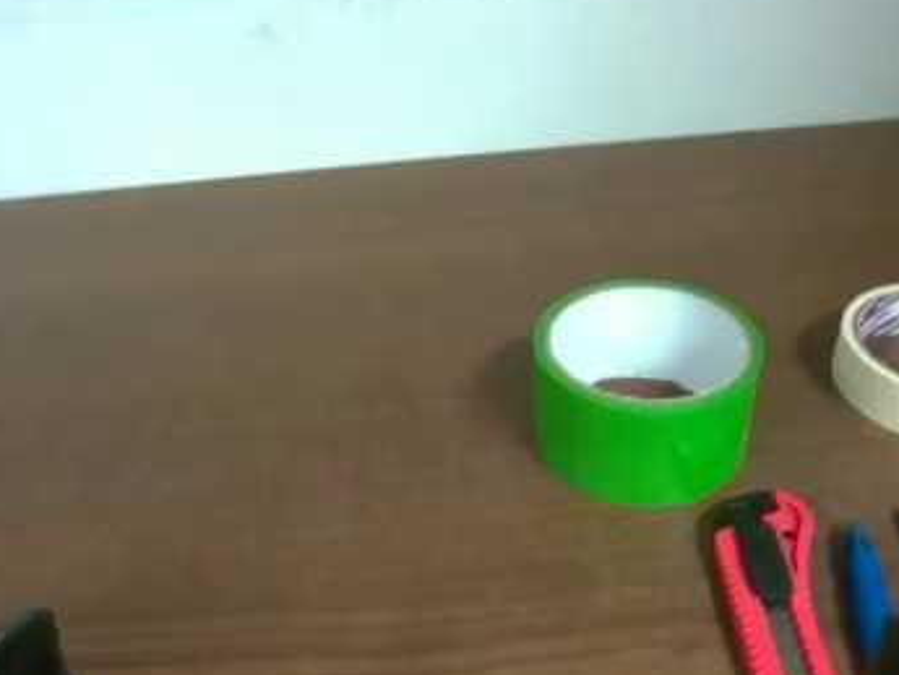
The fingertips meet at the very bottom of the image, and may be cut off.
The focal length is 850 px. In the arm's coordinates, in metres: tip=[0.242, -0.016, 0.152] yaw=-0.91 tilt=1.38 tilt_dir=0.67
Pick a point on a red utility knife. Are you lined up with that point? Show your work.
Red utility knife: at (764, 519)
Spot straight below the gripper: below the picture
Offset right in the picture: about 0.094 m
Offset up in the picture: about 0.156 m
Picture right, in the arm's axes = (cos(yaw), sin(yaw)) = (cos(-0.91), sin(-0.91)) = (0.614, -0.790)
Picture up, in the arm's axes = (-sin(yaw), cos(yaw)) = (0.790, 0.614)
Move = offset right * picture right + offset up * picture up = 0.094 * (0.614, -0.790) + 0.156 * (0.790, 0.614) = (0.181, 0.022) m
Goal = tip + move = (0.242, -0.016) + (0.181, 0.022) = (0.423, 0.006) m
Distance to move = sqrt(0.181^2 + 0.022^2) = 0.182 m
Lined up (within 0.02 m)? 0.182 >= 0.02, so no
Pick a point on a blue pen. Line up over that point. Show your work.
Blue pen: at (869, 592)
Spot straight below the gripper: below the picture
Offset right in the picture: about 0.120 m
Offset up in the picture: about 0.123 m
Picture right, in the arm's axes = (cos(yaw), sin(yaw)) = (cos(-0.91), sin(-0.91)) = (0.614, -0.790)
Picture up, in the arm's axes = (-sin(yaw), cos(yaw)) = (0.790, 0.614)
Move = offset right * picture right + offset up * picture up = 0.120 * (0.614, -0.790) + 0.123 * (0.790, 0.614) = (0.171, -0.019) m
Goal = tip + move = (0.242, -0.016) + (0.171, -0.019) = (0.413, -0.035) m
Distance to move = sqrt(0.171^2 + (-0.019)^2) = 0.172 m
Lined up before the move (within 0.02 m)? 0.172 >= 0.02, so no
